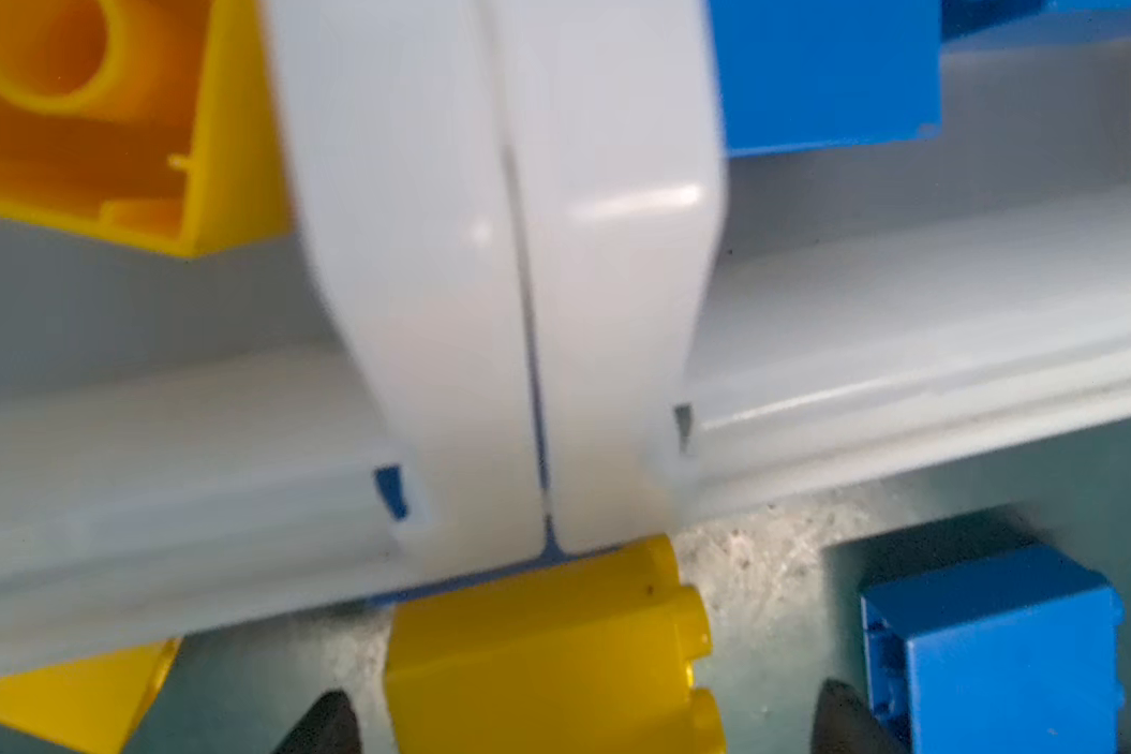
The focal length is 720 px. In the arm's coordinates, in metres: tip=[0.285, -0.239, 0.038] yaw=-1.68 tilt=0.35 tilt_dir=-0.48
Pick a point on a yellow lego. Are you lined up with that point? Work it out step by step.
Yellow lego: at (545, 709)
Spot straight below the gripper: (579, 705)
Gap right in the image ≈ -0.004 m
Gap up in the image ≈ 0.001 m
Image right, in the arm's axes = (cos(yaw), sin(yaw)) = (cos(-1.68), sin(-1.68)) = (-0.109, -0.994)
Image up, in the arm's axes = (-sin(yaw), cos(yaw)) = (0.994, -0.109)
Move = gap right · image right + gap up · image up = -0.004 · (-0.109, -0.994) + 0.001 · (0.994, -0.109) = (0.001, 0.004) m
New position = tip + move = (0.285, -0.239) + (0.001, 0.004) = (0.286, -0.235) m
Length of the move = √(0.001² + 0.004²) = 0.004 m
Lined up (within 0.02 m)? 0.004 < 0.02, so yes
